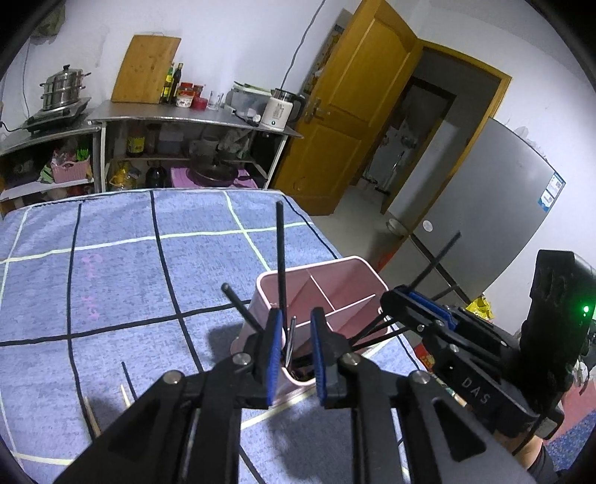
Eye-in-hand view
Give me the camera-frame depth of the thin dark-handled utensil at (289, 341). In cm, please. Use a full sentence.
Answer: The range from the camera to the thin dark-handled utensil at (289, 341) is 16.7cm.
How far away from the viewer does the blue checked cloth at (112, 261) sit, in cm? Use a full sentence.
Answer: The camera sees the blue checked cloth at (112, 261) at a depth of 26.6cm.
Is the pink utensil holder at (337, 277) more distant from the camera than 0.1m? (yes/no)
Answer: Yes.
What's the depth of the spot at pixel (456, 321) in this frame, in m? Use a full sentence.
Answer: The z-distance from the camera to the spot at pixel (456, 321) is 0.151m.
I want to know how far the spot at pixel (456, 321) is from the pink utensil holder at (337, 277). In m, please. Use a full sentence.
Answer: The vector from the spot at pixel (456, 321) to the pink utensil holder at (337, 277) has a length of 0.150m.
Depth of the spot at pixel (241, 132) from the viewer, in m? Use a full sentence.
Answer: Relative to the camera, the spot at pixel (241, 132) sits at a depth of 1.309m.
